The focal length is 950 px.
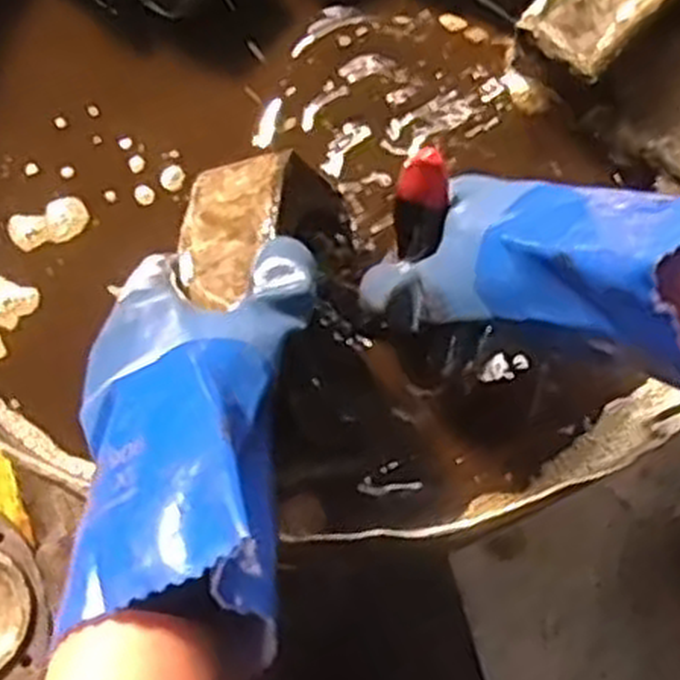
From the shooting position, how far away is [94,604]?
336 mm

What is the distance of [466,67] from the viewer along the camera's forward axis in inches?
24.24

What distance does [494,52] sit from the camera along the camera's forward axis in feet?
2.023

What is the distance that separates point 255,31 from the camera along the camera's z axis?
0.624 meters

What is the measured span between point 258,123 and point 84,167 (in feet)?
0.366

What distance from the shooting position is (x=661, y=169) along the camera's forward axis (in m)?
0.603

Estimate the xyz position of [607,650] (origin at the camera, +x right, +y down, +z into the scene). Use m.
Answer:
(0.235, 0.272, 0.823)

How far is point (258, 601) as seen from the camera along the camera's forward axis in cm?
34.8

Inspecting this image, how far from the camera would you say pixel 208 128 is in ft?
1.979

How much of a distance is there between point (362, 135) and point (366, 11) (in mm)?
95

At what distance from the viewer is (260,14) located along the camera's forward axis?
627 millimetres

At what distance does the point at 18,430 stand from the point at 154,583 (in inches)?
9.75

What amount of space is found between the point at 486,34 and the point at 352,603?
1.569 ft

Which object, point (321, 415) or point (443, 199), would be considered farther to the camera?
point (321, 415)

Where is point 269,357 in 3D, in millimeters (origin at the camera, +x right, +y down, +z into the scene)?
(-30, 7, 417)

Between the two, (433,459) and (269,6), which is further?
(269,6)

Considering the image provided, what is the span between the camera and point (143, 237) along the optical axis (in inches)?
22.98

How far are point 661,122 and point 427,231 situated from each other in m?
0.238

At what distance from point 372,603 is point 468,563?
0.293 ft

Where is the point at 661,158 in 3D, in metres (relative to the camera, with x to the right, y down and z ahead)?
(0.210, -0.119, 0.604)

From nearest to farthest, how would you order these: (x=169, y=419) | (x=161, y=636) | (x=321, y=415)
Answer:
(x=161, y=636) → (x=169, y=419) → (x=321, y=415)

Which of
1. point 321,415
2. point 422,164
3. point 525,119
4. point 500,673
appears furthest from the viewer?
point 500,673
